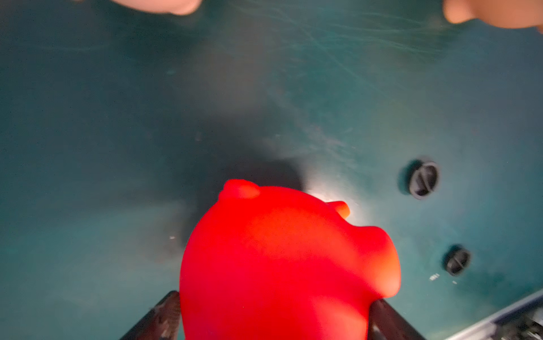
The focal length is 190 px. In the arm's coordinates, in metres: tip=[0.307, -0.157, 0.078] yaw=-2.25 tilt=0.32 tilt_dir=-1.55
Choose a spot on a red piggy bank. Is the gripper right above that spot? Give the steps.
Red piggy bank: pixel (285, 273)
Where the gripper would land: (269, 283)
Error right in the picture: about 0.003 m
Error up in the picture: about 0.017 m
Picture right, in the arm's axes = (cos(yaw), sin(yaw)) = (cos(-2.25), sin(-2.25)) = (-0.628, -0.778)
Picture up, in the arm's axes = (-sin(yaw), cos(yaw)) = (0.778, -0.628)
Move = error right * picture right + error up * picture up = 0.003 * (-0.628, -0.778) + 0.017 * (0.778, -0.628) = (0.011, -0.013) m
New position = tip + move = (0.307, -0.157) + (0.011, -0.013) = (0.318, -0.170) m
Distance to move = sqrt(0.011^2 + (-0.013)^2) = 0.017 m
Lined up (within 0.02 m)? 0.017 < 0.02, so yes
